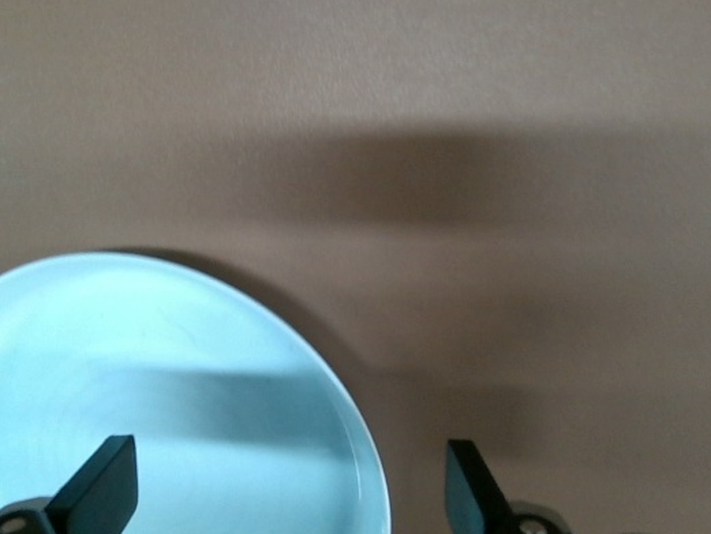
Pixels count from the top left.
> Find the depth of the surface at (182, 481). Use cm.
19.9 cm
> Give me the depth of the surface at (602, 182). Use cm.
15.9 cm
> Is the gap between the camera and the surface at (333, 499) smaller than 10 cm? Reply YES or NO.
NO
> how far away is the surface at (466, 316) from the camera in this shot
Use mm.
173 mm
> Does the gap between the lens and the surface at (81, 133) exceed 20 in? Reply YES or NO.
NO
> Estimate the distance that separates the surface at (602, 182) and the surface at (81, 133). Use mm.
168 mm
